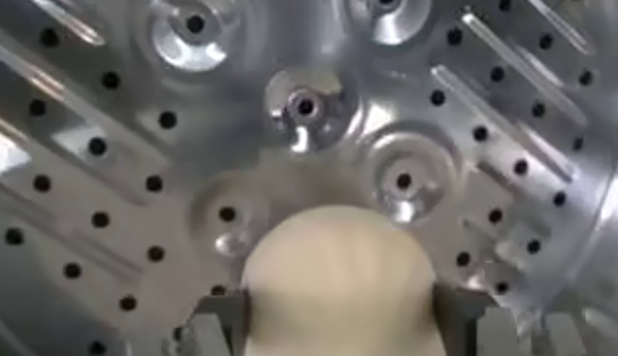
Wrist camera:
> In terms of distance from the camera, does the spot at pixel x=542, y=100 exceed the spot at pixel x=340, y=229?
Yes.
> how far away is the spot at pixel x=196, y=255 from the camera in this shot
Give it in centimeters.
Along the camera's viewing axis, the spot at pixel x=196, y=255 is 26.6 cm out.
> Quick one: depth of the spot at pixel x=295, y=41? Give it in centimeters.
The spot at pixel x=295, y=41 sits 25.1 cm from the camera.
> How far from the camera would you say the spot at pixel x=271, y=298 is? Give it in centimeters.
Relative to the camera, the spot at pixel x=271, y=298 sits at a depth of 22.3 cm.
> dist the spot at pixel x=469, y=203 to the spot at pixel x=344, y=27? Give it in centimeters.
The straight-line distance between the spot at pixel x=469, y=203 and the spot at pixel x=344, y=27 is 9.0 cm.
